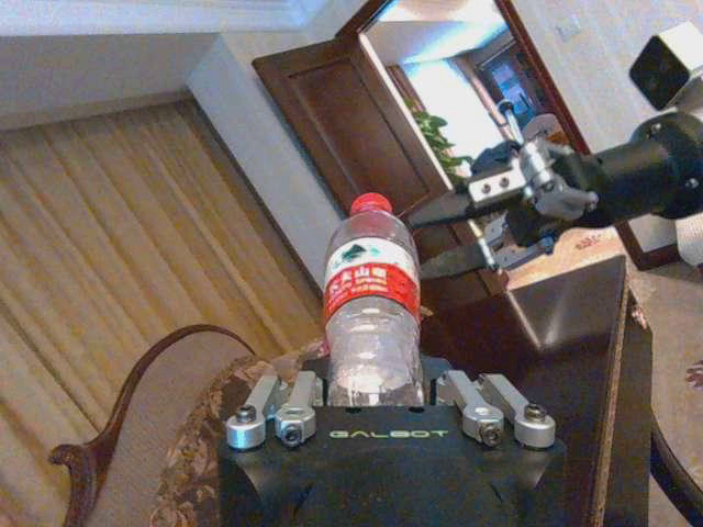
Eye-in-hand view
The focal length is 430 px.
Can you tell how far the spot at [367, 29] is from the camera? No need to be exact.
Looks like 2.73 meters.

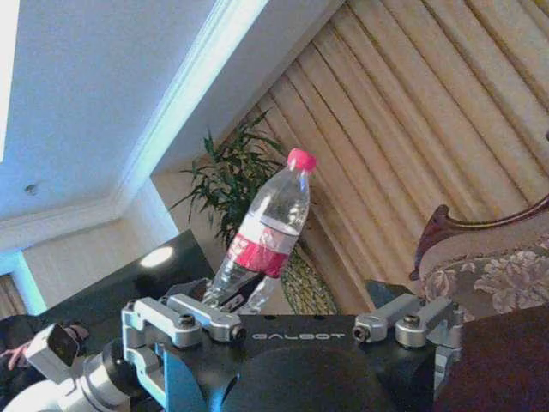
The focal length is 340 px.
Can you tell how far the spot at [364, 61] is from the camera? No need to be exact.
Looks like 2.29 meters.

